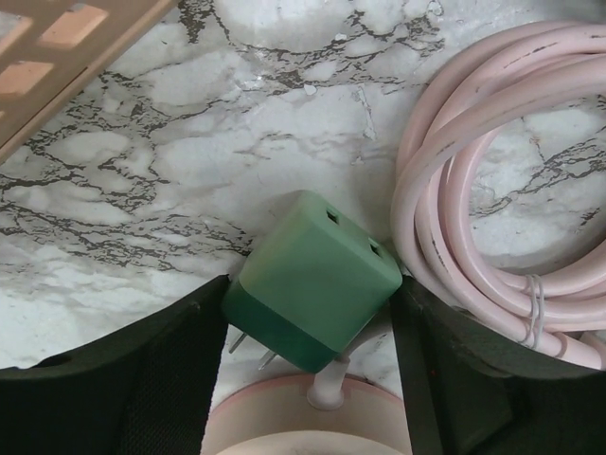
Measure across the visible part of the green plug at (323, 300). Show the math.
Actual span ≈ 4.0 cm
Opposite edges: (259, 245), (360, 331)
Apparent span = √((360 − 259)² + (331 − 245)²) = 133 px
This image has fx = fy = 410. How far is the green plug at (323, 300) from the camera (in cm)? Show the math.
Depth = focal length × actual span / apparent span = 410 × 4.0 / 133 = 12.3 cm
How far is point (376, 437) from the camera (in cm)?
14.4
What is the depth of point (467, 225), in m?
0.125
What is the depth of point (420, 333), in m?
0.102
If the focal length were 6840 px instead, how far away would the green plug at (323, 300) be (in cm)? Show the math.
Depth = focal length × actual span / apparent span = 6840 × 4.0 / 133 = 205.7 cm
